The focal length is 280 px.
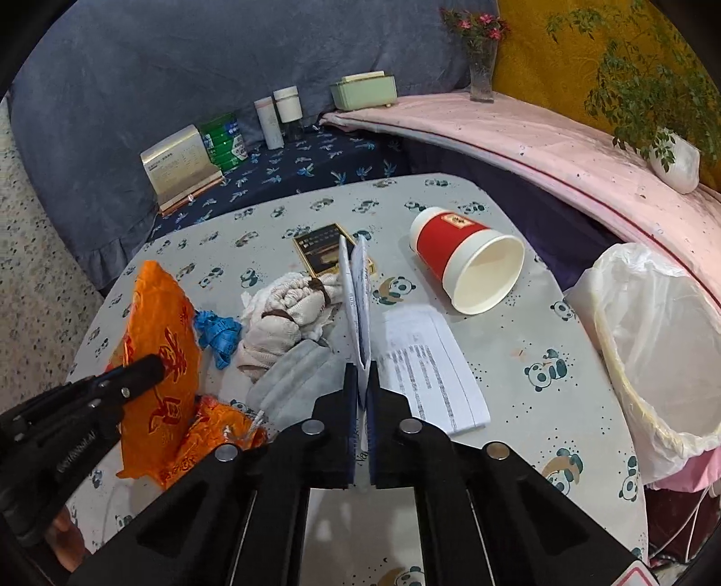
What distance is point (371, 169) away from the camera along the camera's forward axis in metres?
0.70

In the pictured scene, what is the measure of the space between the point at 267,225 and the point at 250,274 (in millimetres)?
106

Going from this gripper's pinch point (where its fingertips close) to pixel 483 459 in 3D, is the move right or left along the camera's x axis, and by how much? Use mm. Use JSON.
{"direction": "right", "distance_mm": 32}

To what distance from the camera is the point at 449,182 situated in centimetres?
37.8

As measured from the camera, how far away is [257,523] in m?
0.04

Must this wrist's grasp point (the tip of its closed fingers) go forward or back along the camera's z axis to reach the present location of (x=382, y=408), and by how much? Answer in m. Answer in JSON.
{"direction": "back", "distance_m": 0.038}

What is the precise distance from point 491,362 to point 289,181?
1.902 feet

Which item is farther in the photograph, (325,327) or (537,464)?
(325,327)

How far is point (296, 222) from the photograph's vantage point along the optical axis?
1.163 feet

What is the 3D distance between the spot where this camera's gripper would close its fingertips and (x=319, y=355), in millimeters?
61

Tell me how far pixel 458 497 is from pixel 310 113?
3.488 ft

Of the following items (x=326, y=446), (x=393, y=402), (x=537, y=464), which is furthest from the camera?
(x=537, y=464)

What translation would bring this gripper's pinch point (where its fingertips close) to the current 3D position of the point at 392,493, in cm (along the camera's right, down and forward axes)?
(1.6, 7.4, 0.6)

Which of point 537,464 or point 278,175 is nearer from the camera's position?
point 537,464

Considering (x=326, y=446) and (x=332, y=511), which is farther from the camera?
(x=332, y=511)

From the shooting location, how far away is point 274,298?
0.627 ft

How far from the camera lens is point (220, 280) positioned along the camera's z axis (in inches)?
11.90

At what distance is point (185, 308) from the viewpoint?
172 millimetres

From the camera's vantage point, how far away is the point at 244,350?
17.5cm

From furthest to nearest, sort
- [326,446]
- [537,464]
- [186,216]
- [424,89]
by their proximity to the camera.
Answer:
[424,89], [186,216], [537,464], [326,446]

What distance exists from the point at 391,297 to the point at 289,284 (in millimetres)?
86

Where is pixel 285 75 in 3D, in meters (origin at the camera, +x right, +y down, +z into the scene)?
(-0.257, -0.755, 0.668)

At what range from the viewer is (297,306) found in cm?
19.4

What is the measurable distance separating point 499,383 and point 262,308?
0.19 meters

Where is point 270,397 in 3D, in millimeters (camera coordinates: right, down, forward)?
(-54, 55, 151)

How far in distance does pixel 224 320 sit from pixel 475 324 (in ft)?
0.68

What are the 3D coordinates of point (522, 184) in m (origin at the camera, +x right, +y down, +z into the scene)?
(0.323, -0.240, 0.461)
